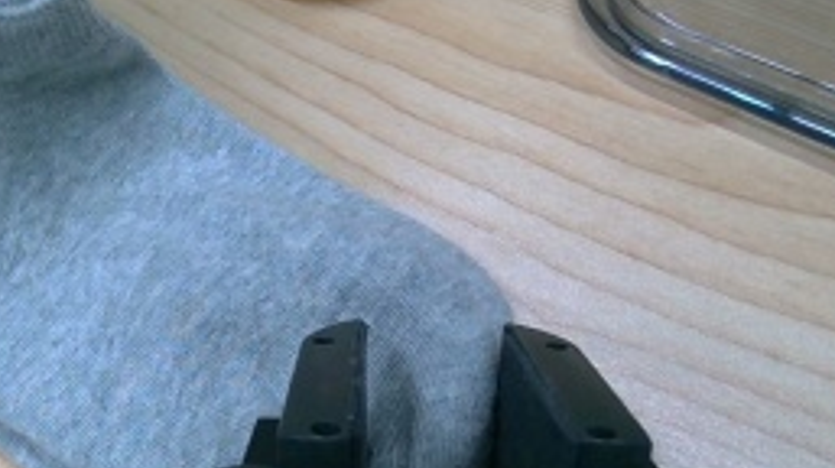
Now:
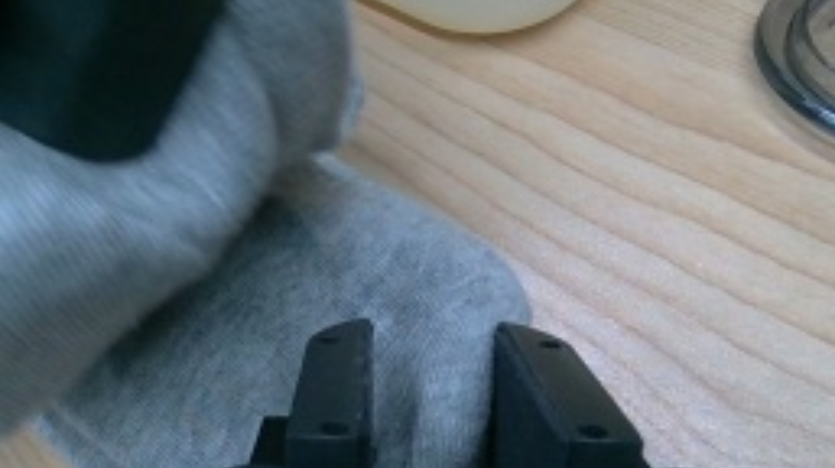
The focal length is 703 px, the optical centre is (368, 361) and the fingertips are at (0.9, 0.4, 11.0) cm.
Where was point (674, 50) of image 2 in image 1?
out of view
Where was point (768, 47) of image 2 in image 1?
out of view
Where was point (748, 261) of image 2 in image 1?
[565, 189]
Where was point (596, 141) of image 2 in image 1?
[432, 88]
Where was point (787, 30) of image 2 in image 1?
out of view
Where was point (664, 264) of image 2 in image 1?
[491, 198]
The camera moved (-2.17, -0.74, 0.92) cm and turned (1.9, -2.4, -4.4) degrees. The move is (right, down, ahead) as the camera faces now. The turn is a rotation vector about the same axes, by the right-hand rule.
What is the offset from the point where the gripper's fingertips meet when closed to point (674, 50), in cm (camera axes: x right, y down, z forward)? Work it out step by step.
In image 1: out of view, so can't triangulate
Depth ~ 14.9 cm
Right of the camera = (x - centre x) * depth / focal length = (674 - 368) * 14.9 / 703 = 6.5 cm
Down from the camera = (y - centre y) * depth / focal length = (50 - 361) * 14.9 / 703 = -6.6 cm
Offset = (right, down, depth) - fingertips = (6.5, -6.6, 14.9) - (0.9, 0.4, 11.0) = (5.6, -7.0, 3.9) cm
Between the fingers? no
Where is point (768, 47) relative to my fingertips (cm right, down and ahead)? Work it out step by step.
In image 1: out of view, so can't triangulate
Depth ~ 14.2 cm
Right of the camera = (x - centre x) * depth / focal length = (768 - 368) * 14.2 / 703 = 8.1 cm
Down from the camera = (y - centre y) * depth / focal length = (47 - 361) * 14.2 / 703 = -6.3 cm
Offset = (right, down, depth) - fingertips = (8.1, -6.3, 14.2) - (0.9, 0.4, 11.0) = (7.2, -6.7, 3.2) cm
Between the fingers? no
